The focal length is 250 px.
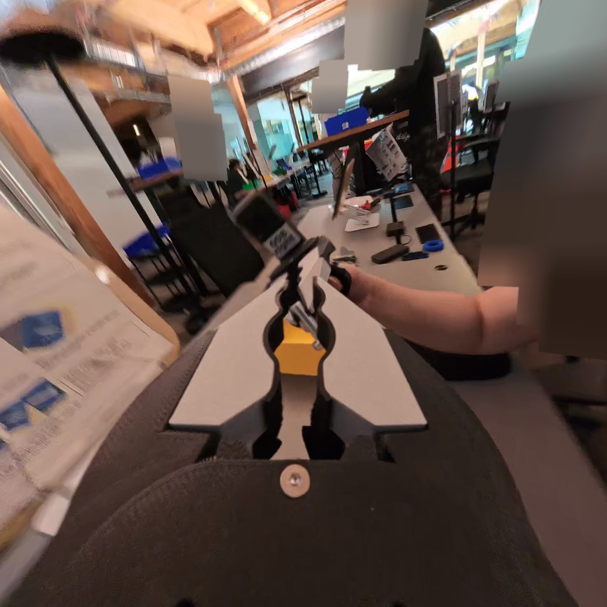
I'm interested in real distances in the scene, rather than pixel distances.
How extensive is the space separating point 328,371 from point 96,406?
0.422m

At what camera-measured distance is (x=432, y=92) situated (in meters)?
1.694

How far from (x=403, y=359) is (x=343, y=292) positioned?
7.29 inches

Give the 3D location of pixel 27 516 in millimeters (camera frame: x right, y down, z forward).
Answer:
(-297, 230, 274)

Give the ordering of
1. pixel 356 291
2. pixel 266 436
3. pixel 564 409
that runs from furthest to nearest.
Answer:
pixel 564 409 → pixel 266 436 → pixel 356 291

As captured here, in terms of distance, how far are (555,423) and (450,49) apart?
276.80 inches

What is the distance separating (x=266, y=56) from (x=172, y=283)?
5.134 m

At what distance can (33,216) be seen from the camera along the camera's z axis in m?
3.510

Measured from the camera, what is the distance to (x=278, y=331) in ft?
0.342

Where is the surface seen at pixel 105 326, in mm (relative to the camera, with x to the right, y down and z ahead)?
(-313, 36, 403)

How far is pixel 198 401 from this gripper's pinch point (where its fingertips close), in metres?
0.097

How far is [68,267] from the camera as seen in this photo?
0.390 m

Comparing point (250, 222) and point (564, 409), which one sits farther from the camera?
point (564, 409)

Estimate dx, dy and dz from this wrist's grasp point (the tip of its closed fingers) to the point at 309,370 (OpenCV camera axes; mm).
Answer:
(13, 146, 346)

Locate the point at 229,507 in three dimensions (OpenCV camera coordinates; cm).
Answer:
(-1.4, 3.7, 4.7)

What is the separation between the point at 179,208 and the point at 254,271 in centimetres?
249.7

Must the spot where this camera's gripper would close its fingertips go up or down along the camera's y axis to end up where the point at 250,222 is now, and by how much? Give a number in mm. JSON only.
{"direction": "up", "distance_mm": 77}

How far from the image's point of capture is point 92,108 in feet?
14.726

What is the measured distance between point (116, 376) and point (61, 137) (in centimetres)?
573.8

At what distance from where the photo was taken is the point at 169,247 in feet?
7.735

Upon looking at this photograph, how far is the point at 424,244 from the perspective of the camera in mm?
916

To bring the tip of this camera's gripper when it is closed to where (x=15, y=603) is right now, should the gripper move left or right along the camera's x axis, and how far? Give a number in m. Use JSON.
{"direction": "left", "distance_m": 0.044}

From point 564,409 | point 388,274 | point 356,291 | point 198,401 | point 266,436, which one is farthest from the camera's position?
point 388,274

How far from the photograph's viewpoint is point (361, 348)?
87mm

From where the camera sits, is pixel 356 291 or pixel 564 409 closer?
pixel 356 291

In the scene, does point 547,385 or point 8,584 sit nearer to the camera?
point 8,584

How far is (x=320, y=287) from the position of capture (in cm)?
12.3
